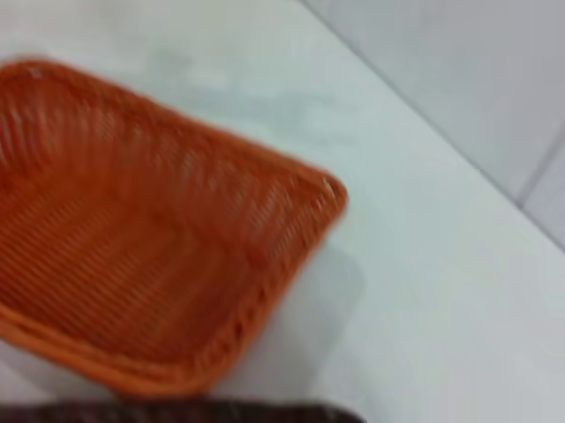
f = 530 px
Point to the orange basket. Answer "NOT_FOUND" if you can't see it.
(151, 229)
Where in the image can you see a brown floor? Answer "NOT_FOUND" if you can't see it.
NOT_FOUND
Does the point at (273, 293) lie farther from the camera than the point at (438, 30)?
no
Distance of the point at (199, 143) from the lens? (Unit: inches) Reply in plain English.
As far as I can tell, the point at (199, 143) is 15.3 in from the camera.
